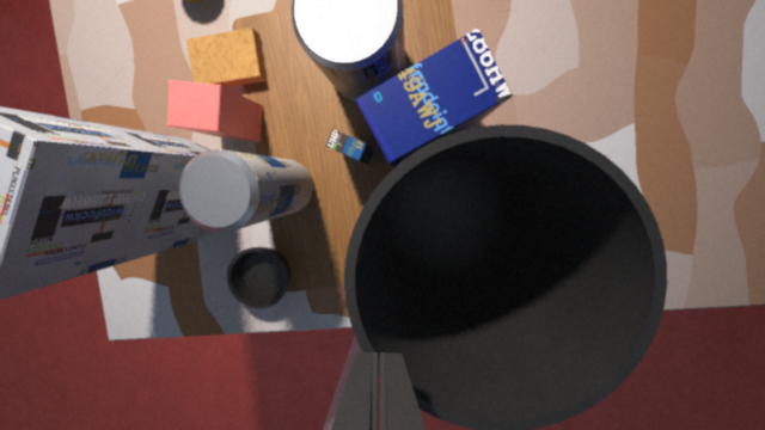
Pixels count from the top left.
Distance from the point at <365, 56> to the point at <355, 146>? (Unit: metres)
0.069 meters.
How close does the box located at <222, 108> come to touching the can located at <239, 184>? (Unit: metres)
0.025 meters.
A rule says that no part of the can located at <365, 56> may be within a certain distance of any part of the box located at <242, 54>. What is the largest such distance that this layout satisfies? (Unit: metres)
0.061 meters.
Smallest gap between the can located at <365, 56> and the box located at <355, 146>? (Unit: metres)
0.035 meters.
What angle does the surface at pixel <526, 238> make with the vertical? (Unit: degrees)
0 degrees.
